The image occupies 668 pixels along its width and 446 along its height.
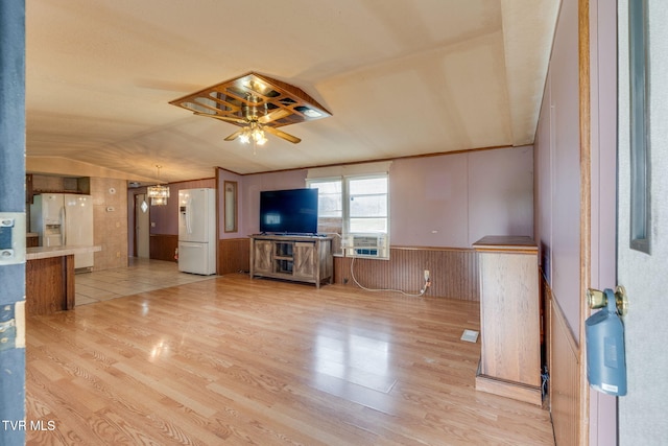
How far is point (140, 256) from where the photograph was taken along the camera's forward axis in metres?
9.51

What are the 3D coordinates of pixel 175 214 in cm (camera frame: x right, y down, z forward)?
(-448, -24, 854)

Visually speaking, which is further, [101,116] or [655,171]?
[101,116]

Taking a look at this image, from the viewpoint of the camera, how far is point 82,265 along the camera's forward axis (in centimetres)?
683

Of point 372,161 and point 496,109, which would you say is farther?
point 372,161

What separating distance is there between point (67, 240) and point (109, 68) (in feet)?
19.3

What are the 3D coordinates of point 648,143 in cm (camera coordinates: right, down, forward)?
(53, -13, 51)

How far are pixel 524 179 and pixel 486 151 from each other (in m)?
0.62

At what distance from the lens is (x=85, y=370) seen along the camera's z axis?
2.41 meters

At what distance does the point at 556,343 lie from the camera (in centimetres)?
159

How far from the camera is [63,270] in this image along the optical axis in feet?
13.5

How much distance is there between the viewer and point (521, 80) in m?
2.30

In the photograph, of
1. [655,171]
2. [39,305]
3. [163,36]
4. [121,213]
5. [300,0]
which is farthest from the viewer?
[121,213]

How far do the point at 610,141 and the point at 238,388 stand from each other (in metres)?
2.41

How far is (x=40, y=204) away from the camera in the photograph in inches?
253

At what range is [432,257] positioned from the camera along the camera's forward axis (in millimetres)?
4711

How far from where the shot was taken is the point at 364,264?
209 inches

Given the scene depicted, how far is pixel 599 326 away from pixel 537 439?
158 cm

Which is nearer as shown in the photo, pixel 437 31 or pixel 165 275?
pixel 437 31

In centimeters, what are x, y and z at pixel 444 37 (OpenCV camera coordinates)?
(82, -138, 225)

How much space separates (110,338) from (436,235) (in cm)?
432

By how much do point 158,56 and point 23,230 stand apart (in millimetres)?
2663

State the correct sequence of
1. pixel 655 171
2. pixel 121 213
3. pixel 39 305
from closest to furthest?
1. pixel 655 171
2. pixel 39 305
3. pixel 121 213
